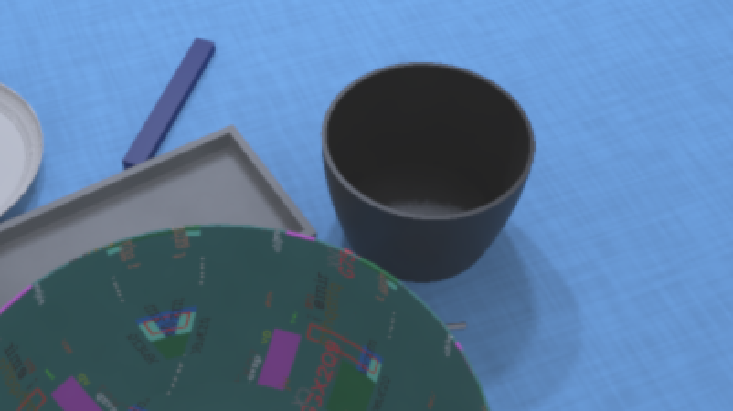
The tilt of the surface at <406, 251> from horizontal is 80°.
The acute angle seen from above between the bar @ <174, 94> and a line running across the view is 72°.
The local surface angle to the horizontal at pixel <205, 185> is 0°.
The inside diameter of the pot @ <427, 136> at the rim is 11.7 cm.
